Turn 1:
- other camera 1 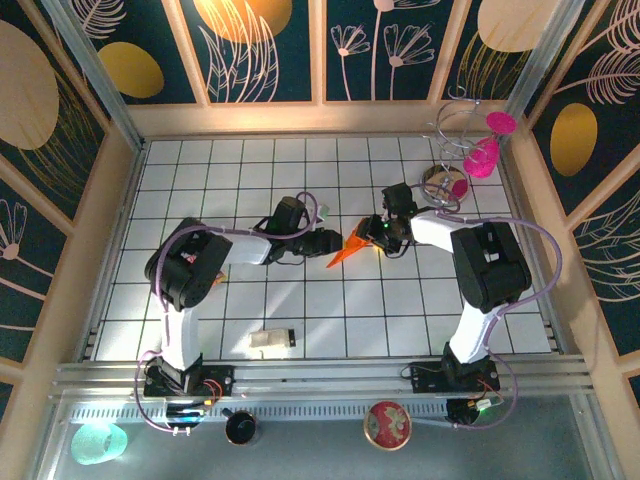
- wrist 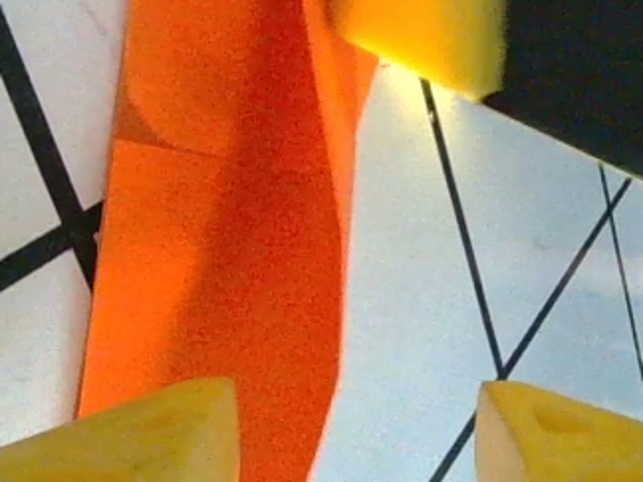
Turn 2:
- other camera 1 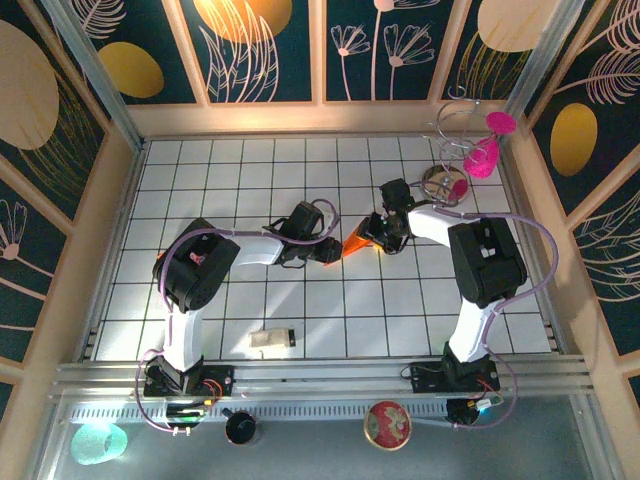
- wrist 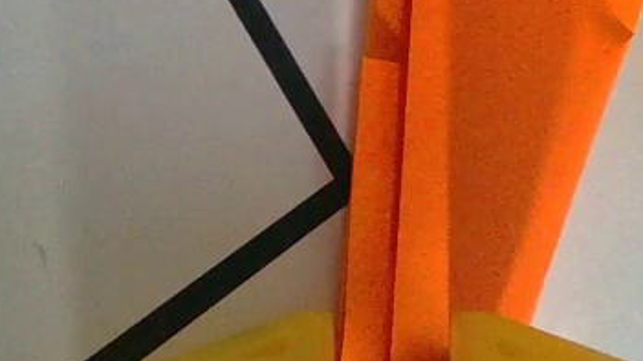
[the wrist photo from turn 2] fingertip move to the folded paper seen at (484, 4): right: 0.5 inches / up: 1.4 inches / forward: 1.3 inches
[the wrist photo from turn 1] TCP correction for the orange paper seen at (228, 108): left: 0.9 inches / up: 0.6 inches
